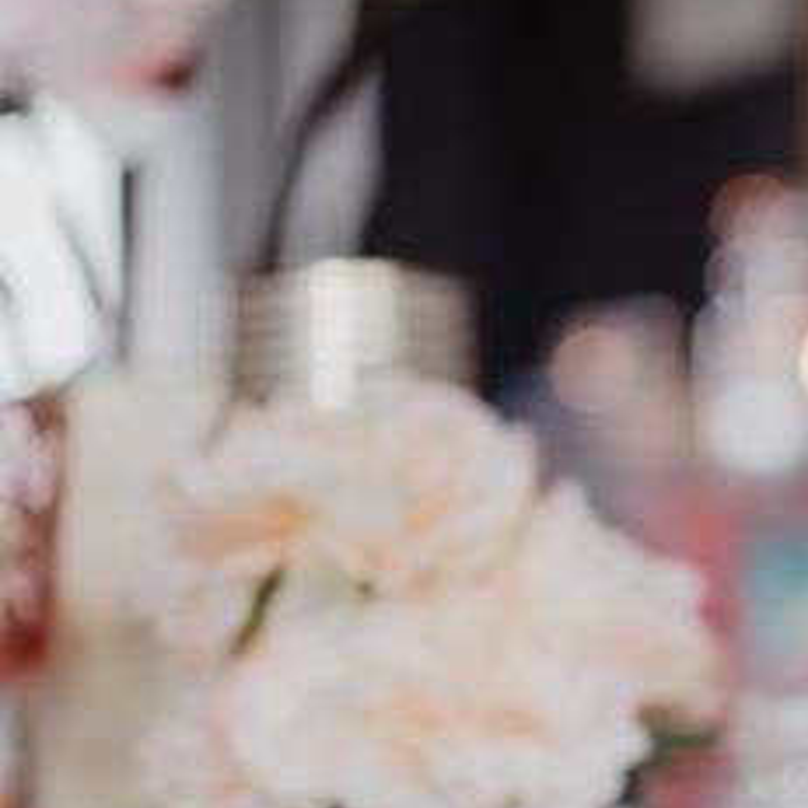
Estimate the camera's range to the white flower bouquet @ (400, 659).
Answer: 102.3 cm
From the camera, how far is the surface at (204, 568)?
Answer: 105.9 cm
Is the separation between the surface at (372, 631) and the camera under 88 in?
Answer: Yes
